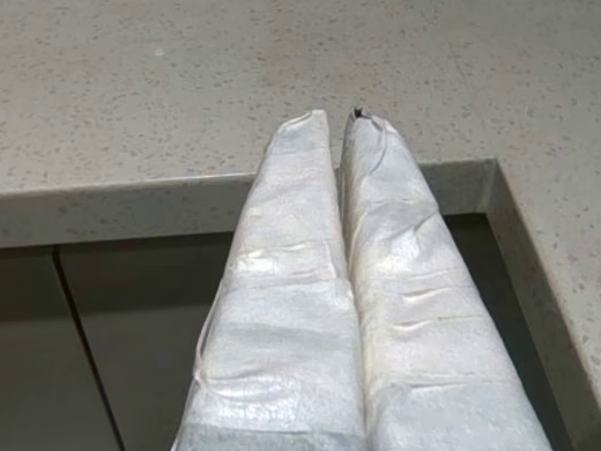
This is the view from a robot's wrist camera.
**Question:** Is point (397, 46) more in the foreground than point (50, 239)?
**Answer:** no

**Question:** Next, the distance between point (101, 123) and point (94, 349).
**Answer:** 146 mm

**Question:** I'd like the distance from the camera to point (101, 123).
**Answer:** 370 mm

